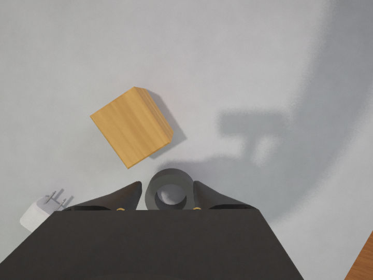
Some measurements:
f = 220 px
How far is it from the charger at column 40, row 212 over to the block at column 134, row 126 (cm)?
14.0

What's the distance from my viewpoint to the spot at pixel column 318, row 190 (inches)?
9.3

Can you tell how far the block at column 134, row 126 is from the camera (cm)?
16.6

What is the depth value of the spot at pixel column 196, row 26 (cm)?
20.3

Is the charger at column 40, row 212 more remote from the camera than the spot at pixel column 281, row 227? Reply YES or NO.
NO.

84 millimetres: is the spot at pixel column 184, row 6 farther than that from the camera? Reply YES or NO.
YES.

